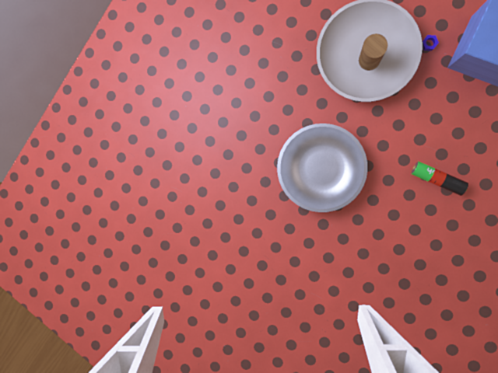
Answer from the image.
Reaching the cylinder seen at column 373, row 51 means the fingers travel 4.0 in right, 2.2 in up and 10.7 in forward.
Along where the gripper points, the separation between its tips and the nut seen at column 433, row 40 is 12.3 in.
The lateral move that lines the hand up with the nut seen at column 433, row 40 is 6.7 in right.
You point straight at the cube seen at column 479, row 46 after moving 7.3 in right and 2.4 in up.
The left/right displacement of the battery seen at column 440, row 178 relative to the tool tip is 6.8 in right.
Seen from the wrist camera, the nut seen at column 433, row 40 sits off the gripper axis vertically, at 2.5 in up.
To center the bowl seen at column 348, row 43 on the tool axis, the gripper moves 3.6 in right and 2.3 in up.
